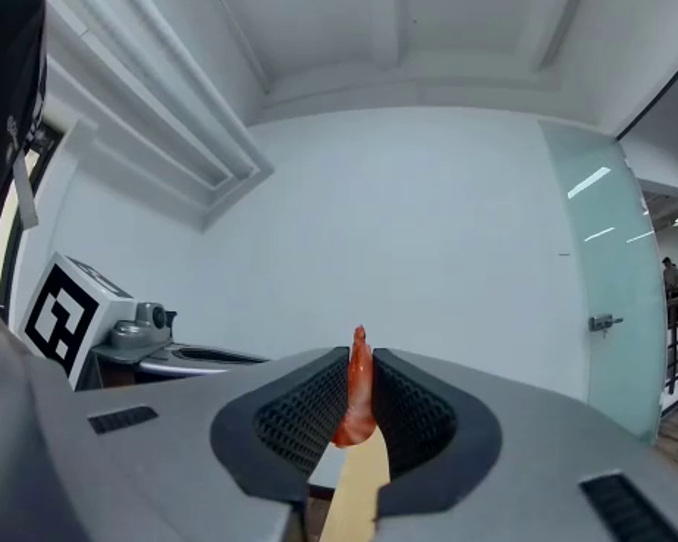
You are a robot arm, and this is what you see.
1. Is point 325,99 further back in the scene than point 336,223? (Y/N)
Y
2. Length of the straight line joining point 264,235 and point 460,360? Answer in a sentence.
That's roughly 4.2ft.
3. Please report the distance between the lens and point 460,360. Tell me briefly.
3.1ft from the camera.
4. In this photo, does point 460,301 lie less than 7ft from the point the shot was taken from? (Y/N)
Y
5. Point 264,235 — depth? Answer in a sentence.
Its depth is about 4.3ft.
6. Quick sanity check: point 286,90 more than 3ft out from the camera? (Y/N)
Y
